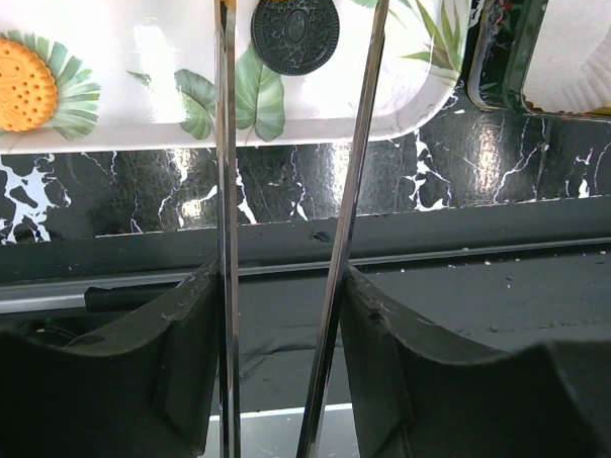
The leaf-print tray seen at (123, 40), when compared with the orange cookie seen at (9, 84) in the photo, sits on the right.
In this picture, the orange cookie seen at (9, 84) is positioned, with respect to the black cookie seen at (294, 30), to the left.
